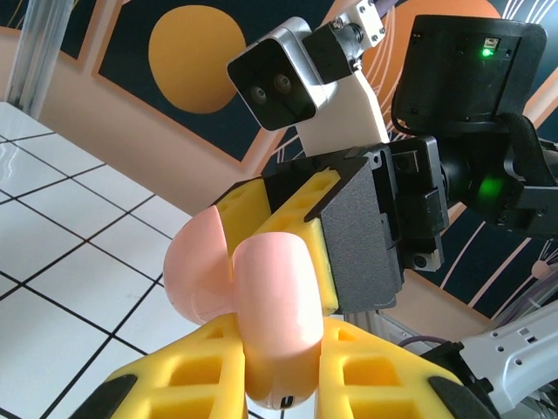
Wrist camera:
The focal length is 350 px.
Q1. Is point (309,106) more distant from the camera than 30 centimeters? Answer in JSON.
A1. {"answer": false}

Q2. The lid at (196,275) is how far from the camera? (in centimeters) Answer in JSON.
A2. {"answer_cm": 11.8}

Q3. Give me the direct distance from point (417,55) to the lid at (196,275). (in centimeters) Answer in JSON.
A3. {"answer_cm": 17.2}

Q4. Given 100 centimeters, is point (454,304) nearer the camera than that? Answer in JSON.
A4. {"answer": true}

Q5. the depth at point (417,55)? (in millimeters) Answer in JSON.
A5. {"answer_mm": 195}

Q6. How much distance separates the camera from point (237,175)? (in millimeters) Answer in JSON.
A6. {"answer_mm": 659}

